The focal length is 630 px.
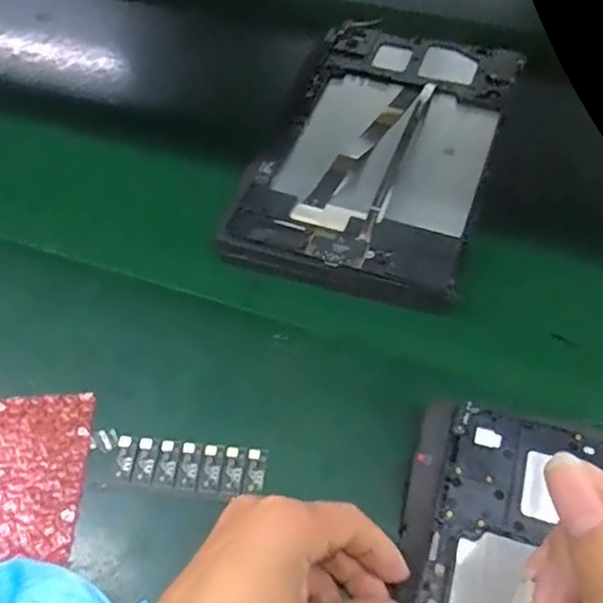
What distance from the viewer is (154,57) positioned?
2.122 feet

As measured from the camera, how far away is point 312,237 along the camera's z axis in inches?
15.58

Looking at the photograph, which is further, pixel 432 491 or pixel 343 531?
pixel 432 491

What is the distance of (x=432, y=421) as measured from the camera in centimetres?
32.4

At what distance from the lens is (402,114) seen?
459mm

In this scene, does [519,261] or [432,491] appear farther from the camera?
[519,261]

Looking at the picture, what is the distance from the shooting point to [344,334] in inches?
14.68

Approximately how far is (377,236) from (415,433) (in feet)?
0.421

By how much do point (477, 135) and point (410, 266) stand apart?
5.08 inches

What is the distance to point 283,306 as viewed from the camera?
0.390m

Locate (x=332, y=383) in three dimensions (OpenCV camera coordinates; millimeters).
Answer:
(17, 46, 352)

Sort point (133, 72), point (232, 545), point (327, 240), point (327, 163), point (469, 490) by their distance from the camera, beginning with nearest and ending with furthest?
point (232, 545)
point (469, 490)
point (327, 240)
point (327, 163)
point (133, 72)

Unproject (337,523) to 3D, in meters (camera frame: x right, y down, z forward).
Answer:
(0.015, 0.090, 0.255)

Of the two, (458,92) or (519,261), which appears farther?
(458,92)

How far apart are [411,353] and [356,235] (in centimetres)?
8.4

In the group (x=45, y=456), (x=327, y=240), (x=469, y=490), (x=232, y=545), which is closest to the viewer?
(x=232, y=545)

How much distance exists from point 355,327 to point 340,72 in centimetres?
22.5

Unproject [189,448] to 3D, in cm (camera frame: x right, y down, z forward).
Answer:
(-6.1, 8.0, 34.3)

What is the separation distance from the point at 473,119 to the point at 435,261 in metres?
0.138

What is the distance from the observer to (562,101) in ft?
1.628

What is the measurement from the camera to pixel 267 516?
24.1 centimetres

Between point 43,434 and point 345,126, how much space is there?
28.6 cm

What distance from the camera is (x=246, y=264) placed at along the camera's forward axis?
40.3cm
